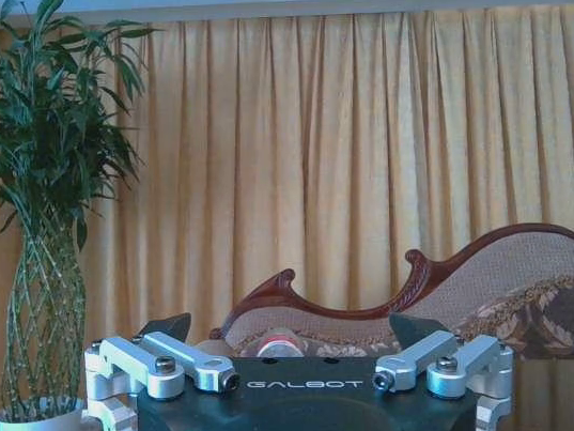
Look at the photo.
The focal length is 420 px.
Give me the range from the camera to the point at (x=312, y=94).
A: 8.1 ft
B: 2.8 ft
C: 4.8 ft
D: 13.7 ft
A
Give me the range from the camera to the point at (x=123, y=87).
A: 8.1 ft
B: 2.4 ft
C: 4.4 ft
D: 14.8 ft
A
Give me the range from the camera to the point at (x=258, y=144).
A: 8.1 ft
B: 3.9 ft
A
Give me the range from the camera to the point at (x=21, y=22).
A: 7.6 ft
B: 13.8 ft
A
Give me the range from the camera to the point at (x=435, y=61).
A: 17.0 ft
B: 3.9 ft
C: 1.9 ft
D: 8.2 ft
D
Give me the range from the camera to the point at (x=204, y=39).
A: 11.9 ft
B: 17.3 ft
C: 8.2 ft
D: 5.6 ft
C
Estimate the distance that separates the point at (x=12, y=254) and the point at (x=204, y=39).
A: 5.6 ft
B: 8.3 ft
A
